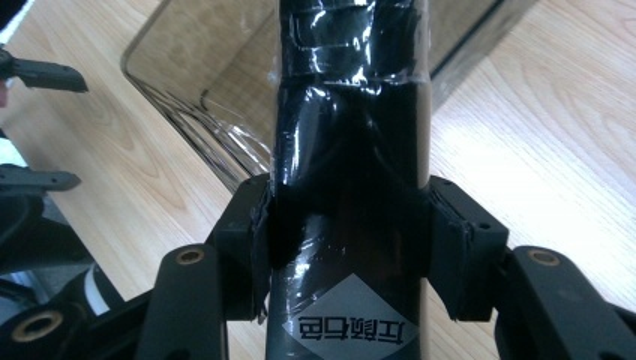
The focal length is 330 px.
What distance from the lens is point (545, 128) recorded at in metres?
0.20

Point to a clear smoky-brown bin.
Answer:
(188, 83)

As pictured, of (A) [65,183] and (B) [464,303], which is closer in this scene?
(B) [464,303]

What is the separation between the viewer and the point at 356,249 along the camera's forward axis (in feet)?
0.26

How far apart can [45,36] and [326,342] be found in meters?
0.43

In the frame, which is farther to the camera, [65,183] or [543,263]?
[65,183]

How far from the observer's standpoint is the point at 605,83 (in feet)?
0.62

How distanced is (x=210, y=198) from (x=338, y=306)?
0.20m

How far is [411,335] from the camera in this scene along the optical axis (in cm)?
8.0

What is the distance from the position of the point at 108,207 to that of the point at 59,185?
79mm

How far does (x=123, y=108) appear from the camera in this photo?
0.30 metres

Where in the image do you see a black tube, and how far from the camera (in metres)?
[348, 150], 0.077 metres

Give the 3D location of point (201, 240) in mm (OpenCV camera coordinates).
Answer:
(-93, 49, 261)

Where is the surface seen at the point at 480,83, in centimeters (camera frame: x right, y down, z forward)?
(10.5, -6.2, 20.9)

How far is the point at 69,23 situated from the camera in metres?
0.33

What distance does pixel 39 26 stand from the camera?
1.113 feet

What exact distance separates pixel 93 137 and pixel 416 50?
32.8 centimetres

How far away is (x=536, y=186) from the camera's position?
19.5 cm

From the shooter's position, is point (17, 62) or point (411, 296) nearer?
point (411, 296)
